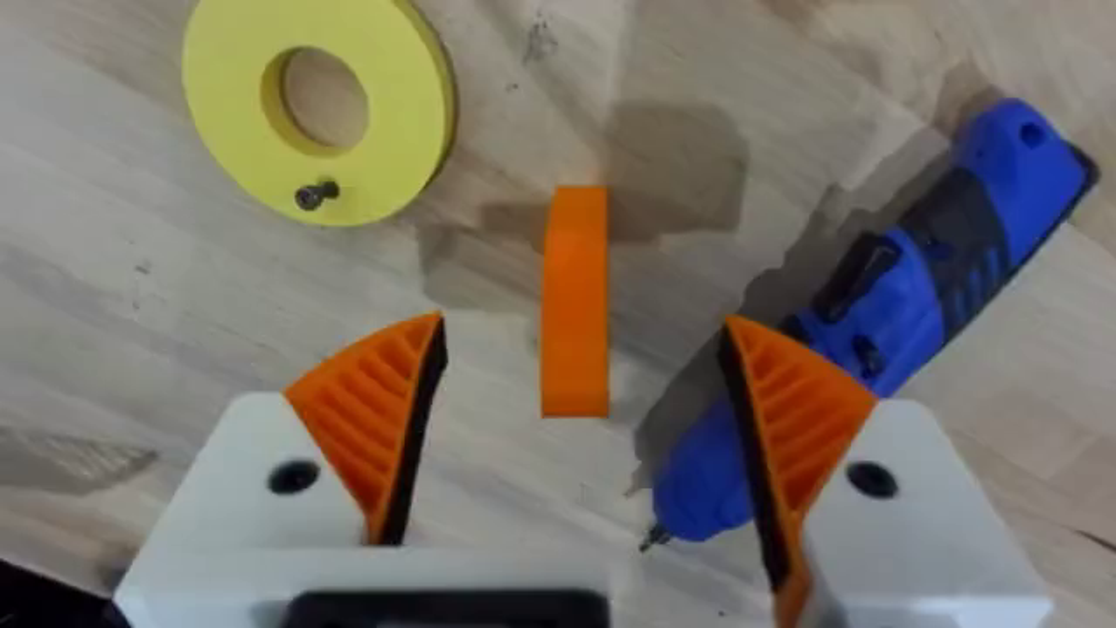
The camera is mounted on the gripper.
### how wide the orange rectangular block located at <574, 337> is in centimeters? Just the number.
1.9

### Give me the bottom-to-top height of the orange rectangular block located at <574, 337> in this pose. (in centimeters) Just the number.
8.9

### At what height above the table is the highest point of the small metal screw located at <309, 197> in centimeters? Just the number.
3.0

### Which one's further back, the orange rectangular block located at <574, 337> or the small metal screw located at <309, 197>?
small metal screw

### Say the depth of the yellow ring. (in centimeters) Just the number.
20.9

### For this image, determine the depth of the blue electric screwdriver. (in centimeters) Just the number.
21.6

